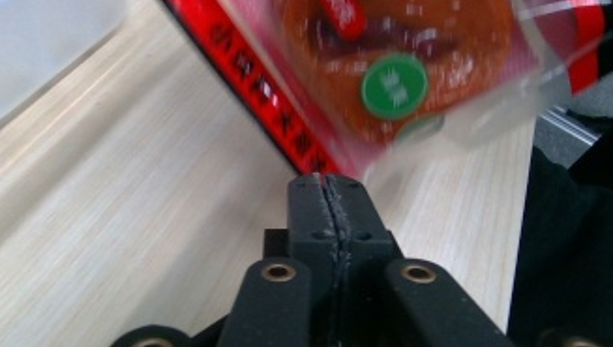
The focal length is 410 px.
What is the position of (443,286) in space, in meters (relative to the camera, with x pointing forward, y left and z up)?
(0.063, -0.021, -0.017)

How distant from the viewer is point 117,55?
0.173m

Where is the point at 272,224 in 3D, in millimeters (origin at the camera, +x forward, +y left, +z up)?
(154, 13, -19)

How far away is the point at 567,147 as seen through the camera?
1.241 metres

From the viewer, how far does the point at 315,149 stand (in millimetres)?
133

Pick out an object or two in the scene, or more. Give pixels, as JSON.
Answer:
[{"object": "clear red packet", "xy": [396, 42]}]

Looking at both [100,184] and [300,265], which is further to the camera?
[100,184]

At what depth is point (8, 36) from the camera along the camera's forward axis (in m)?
0.118

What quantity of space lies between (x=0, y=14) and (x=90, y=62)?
57 mm

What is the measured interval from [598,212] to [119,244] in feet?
0.931

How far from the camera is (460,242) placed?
0.174 meters

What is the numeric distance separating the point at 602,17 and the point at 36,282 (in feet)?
0.597

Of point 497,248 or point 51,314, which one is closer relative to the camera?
point 51,314

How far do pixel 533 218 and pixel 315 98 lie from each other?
20.1 centimetres

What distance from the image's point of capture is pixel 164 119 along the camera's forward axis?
0.537 ft

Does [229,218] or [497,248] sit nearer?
[229,218]

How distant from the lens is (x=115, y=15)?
0.168m

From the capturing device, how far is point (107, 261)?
13.1 cm
